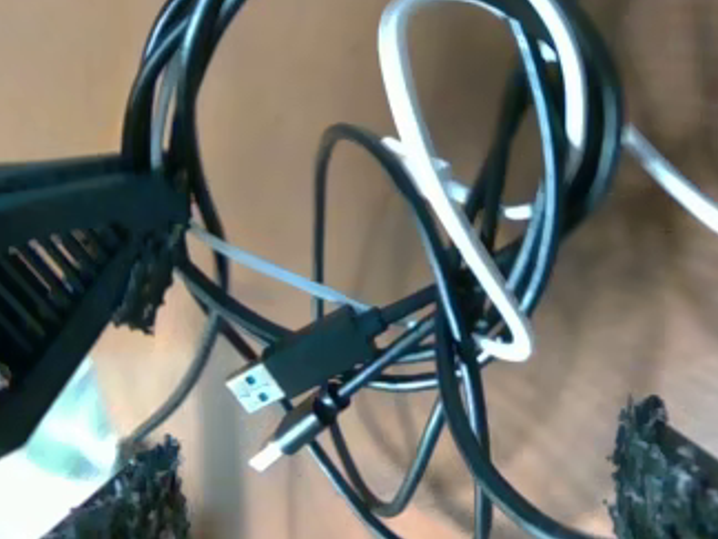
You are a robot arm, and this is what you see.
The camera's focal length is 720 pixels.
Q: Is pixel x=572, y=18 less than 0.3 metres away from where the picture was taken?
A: Yep
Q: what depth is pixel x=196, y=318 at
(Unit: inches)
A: Around 19.9 inches
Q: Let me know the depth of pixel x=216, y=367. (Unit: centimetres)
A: Around 46.0 centimetres
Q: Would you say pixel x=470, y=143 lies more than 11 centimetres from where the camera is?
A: Yep
